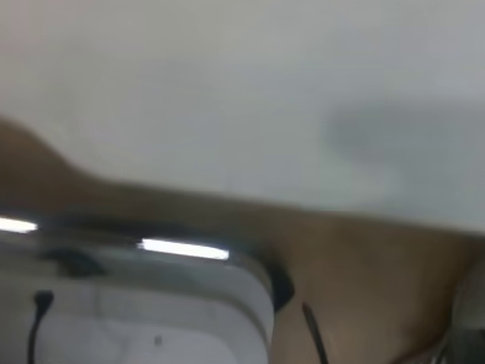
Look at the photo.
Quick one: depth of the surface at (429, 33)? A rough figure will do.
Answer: roughly 37cm
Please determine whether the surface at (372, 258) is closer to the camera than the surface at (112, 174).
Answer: no
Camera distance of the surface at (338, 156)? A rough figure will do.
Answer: roughly 38cm
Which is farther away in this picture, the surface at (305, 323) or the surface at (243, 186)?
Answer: the surface at (305, 323)
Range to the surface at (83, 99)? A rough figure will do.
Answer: roughly 38cm
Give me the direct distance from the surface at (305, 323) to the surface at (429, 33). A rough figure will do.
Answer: roughly 87cm
